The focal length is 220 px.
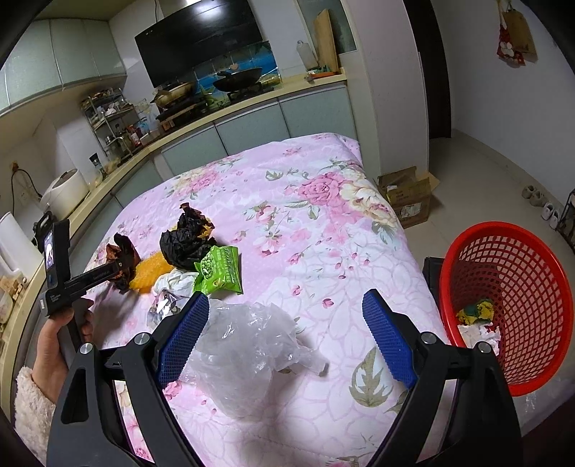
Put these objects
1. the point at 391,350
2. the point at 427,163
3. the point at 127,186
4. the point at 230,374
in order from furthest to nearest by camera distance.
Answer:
1. the point at 427,163
2. the point at 127,186
3. the point at 230,374
4. the point at 391,350

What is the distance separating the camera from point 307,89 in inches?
37.95

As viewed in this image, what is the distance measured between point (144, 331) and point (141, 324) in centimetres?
1.4

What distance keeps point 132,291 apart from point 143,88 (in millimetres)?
1754

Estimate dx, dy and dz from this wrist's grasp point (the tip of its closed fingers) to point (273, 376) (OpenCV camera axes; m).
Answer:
(-0.011, 0.070, 0.014)

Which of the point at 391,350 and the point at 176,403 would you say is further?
the point at 176,403

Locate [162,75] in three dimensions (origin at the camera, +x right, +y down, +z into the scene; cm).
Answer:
(-88.6, -114.9, 108.5)

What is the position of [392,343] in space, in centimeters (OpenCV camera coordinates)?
(4.4, 4.4, 7.6)

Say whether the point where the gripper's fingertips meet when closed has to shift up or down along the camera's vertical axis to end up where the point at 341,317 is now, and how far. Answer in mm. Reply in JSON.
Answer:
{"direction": "down", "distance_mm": 27}

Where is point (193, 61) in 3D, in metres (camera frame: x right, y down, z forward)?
(-0.641, -1.216, 1.075)

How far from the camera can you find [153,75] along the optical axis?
1060 mm

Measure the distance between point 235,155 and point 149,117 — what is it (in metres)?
1.407

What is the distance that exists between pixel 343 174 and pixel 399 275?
0.198 metres

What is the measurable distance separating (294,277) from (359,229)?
8.4 centimetres

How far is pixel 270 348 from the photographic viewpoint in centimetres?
13.0

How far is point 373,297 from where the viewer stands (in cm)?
10.1

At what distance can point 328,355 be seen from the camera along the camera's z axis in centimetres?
14.5

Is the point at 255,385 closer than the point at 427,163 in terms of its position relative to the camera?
Yes

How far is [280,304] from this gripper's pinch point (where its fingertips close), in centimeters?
6.5

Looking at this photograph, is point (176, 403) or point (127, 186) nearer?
point (176, 403)

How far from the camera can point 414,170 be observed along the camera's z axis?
1.016 meters

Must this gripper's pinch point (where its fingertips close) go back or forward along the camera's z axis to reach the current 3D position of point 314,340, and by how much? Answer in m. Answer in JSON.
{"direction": "forward", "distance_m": 0.028}

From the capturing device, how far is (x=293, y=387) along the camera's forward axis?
0.134 m

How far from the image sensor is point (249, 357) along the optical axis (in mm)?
123

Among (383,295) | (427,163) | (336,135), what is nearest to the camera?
(383,295)

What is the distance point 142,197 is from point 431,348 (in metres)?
0.681

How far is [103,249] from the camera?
41.0 cm
